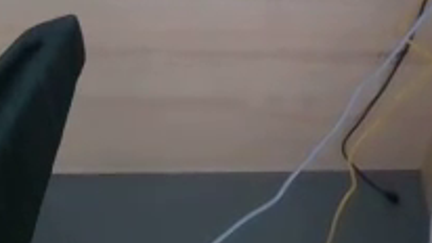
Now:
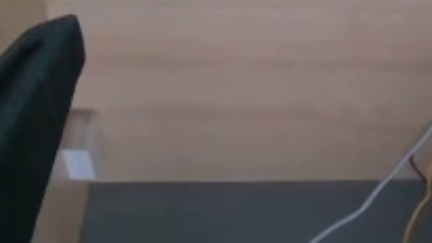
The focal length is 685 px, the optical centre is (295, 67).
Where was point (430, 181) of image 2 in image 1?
[355, 171]
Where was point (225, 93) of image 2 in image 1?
[149, 83]
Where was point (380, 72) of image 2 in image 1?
[301, 62]
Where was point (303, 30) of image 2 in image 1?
[218, 19]
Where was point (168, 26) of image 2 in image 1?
[84, 15]
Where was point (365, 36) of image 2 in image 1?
[282, 26]
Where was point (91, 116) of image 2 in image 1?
hidden
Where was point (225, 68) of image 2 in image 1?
[146, 57]
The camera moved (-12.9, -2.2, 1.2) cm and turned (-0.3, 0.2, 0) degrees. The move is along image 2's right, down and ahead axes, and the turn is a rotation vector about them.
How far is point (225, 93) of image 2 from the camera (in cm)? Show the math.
Match in image 1: (149, 83)
Lens distortion: small
Without the rotation = (149, 83) rotated by (0.3, -0.2, 0) degrees = (147, 79)
Disparity in x = 147 - 225 = -78 px
Pixels from centre = 147 - 295 = -148 px
Depth = (focal length * move right - pixels from centre * move ahead) / disparity = (685 * (-12.9) - (-148) * 1.2) / (-78) = (-8836.5 - (-177.6)) / (-78) = -8658.9 / (-78) = 111.0 cm
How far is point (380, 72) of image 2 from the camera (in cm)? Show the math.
Match in image 1: (301, 62)
Lens distortion: small
Without the rotation = (301, 62) rotated by (0.3, -0.2, 0) degrees = (299, 58)
Disparity in x = 299 - 380 = -81 px
Pixels from centre = 299 - 295 = 4 px
Depth = (focal length * move right - pixels from centre * move ahead) / disparity = (685 * (-12.9) - 4 * 1.2) / (-81) = (-8836.5 - 4.8) / (-81) = -8841.3 / (-81) = 109.2 cm
